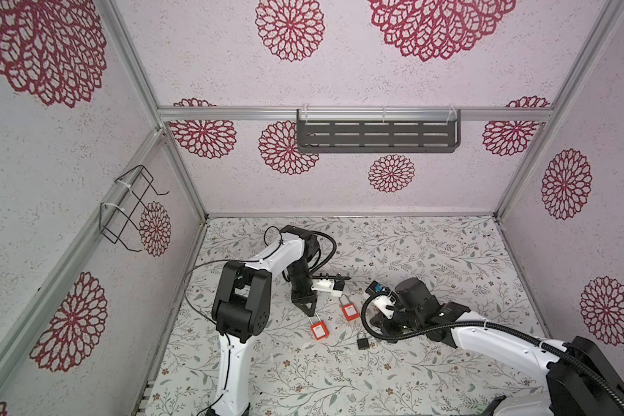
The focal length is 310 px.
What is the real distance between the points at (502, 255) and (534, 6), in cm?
72.3
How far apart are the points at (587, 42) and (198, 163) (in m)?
1.181
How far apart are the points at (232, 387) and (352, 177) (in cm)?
78.6
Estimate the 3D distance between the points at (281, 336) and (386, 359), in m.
0.311
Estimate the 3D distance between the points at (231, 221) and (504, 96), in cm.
101.1
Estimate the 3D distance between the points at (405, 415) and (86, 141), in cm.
99.1
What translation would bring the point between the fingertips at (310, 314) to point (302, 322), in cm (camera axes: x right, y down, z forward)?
-2.6, 3.0, 3.2
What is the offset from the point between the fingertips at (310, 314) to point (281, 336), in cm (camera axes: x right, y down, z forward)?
-8.7, 6.5, 0.7
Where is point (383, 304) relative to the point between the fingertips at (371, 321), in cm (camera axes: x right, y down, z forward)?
1.9, -6.5, -9.3
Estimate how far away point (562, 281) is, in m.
0.962
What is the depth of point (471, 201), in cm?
125.5
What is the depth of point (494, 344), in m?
0.534
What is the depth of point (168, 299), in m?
1.059
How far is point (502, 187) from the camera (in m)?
1.190
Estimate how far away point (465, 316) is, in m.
0.608
